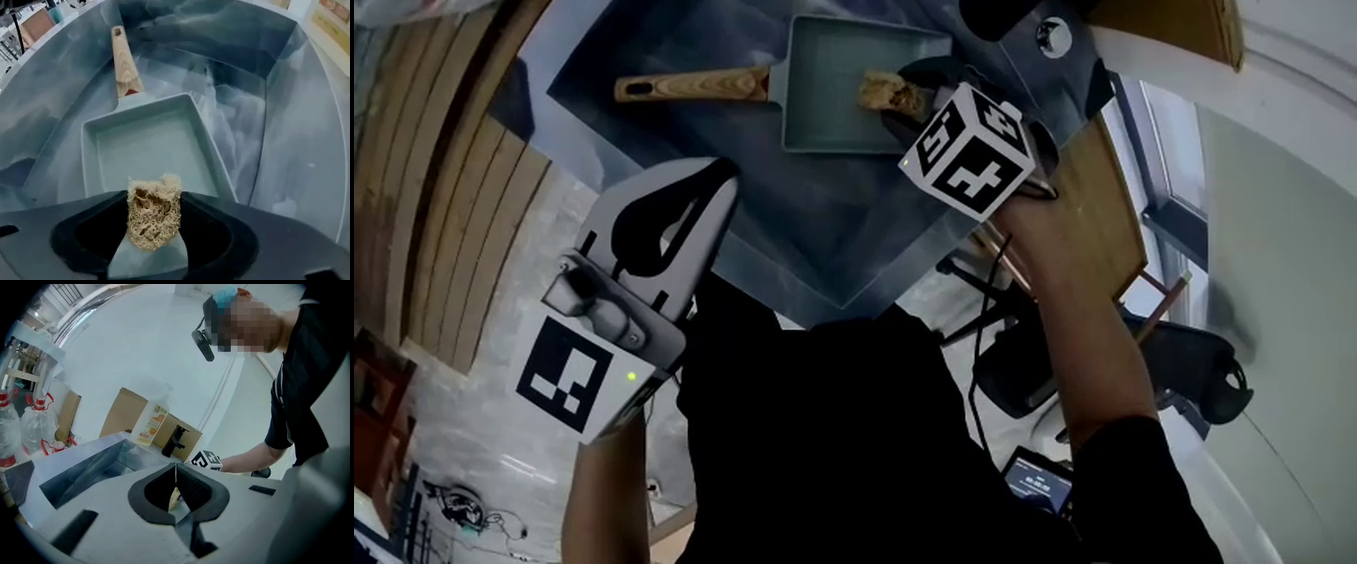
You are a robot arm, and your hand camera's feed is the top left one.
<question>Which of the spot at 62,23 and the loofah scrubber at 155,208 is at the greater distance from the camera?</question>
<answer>Probably the spot at 62,23.</answer>
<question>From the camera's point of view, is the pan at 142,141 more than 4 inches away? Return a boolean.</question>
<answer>true</answer>
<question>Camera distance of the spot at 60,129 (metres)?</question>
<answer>Looks like 0.189 metres.</answer>
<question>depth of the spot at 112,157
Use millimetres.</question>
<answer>Looks like 180 millimetres.</answer>
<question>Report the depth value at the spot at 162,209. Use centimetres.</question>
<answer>8.9 centimetres.</answer>
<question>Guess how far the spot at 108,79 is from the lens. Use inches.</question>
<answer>It's about 9.0 inches away.</answer>
